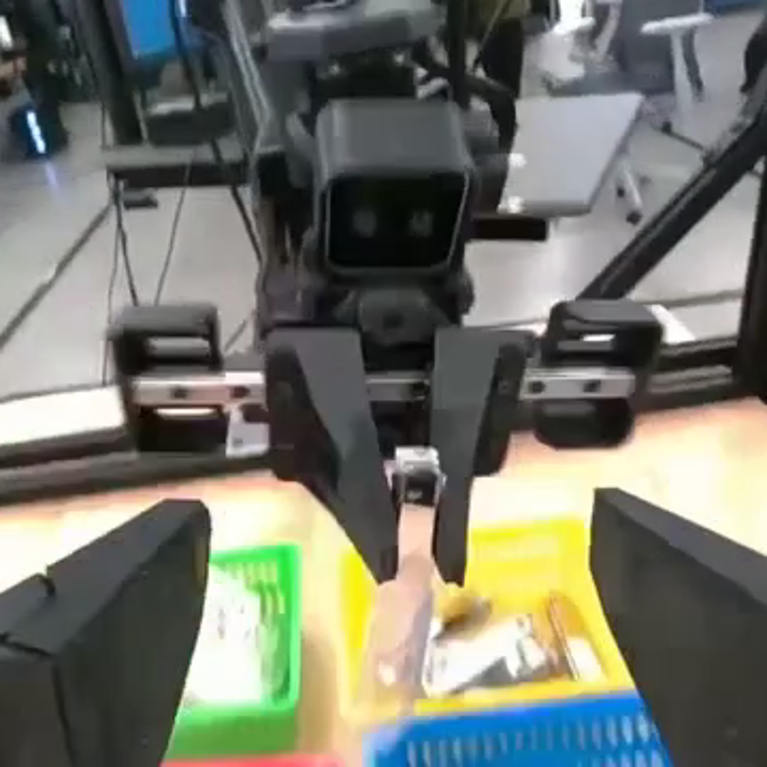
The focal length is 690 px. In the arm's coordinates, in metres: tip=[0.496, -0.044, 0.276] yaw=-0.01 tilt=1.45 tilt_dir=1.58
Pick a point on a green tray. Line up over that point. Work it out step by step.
Green tray: pixel (222, 731)
Where the gripper would land: below the image
Offset right in the image: about -0.098 m
Offset up in the image: about 0.130 m
Image right, in the arm's axes = (cos(yaw), sin(yaw)) = (cos(-0.01), sin(-0.01)) = (1.000, -0.010)
Image up, in the arm's axes = (-sin(yaw), cos(yaw)) = (0.010, 1.000)
Move = offset right * image right + offset up * image up = -0.098 * (1.000, -0.010) + 0.130 * (0.010, 1.000) = (-0.097, 0.131) m
Goal = tip + move = (0.496, -0.044) + (-0.097, 0.131) = (0.399, 0.087) m
Length of the move = sqrt((-0.097)^2 + 0.131^2) = 0.163 m
Lined up to begin with (within 0.02 m)? 0.163 >= 0.02, so no
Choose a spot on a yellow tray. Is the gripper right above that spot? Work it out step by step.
Yellow tray: pixel (529, 557)
Where the gripper would land: below the image
Offset right in the image: about 0.072 m
Offset up in the image: about 0.228 m
Image right, in the arm's axes = (cos(yaw), sin(yaw)) = (cos(-0.01), sin(-0.01)) = (1.000, -0.010)
Image up, in the arm's axes = (-sin(yaw), cos(yaw)) = (0.010, 1.000)
Move = offset right * image right + offset up * image up = 0.072 * (1.000, -0.010) + 0.228 * (0.010, 1.000) = (0.074, 0.227) m
Goal = tip + move = (0.496, -0.044) + (0.074, 0.227) = (0.570, 0.183) m
Length of the move = sqrt(0.074^2 + 0.227^2) = 0.239 m
Lined up (within 0.02 m)? 0.239 >= 0.02, so no
